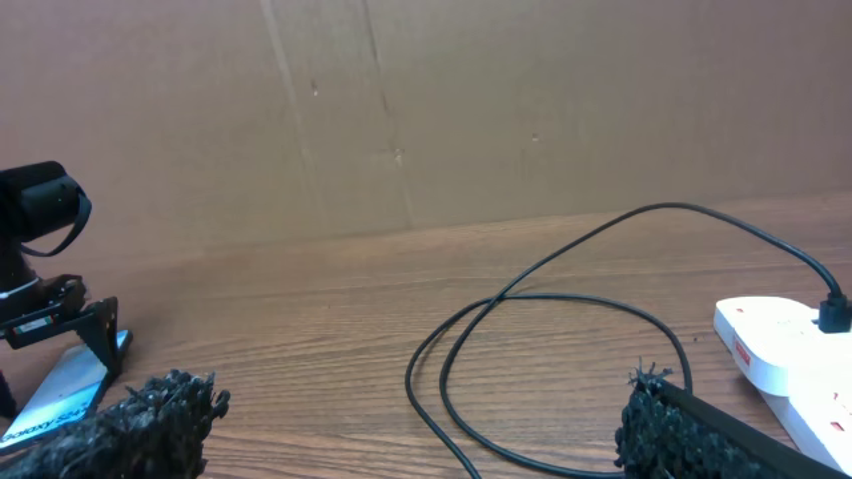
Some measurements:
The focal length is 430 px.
(1) Suppose a hand presses on the camera-view right side of the power strip and shoves it sideways; will the power strip go toward the gripper or away from the gripper?
Solution: toward the gripper
(2) The power strip lands on which side, right or left, if the image is flipped top-to-bottom?
Solution: right
(3) Which way should the connector slide to get closer to the centre of the photo, left or right?
Solution: left
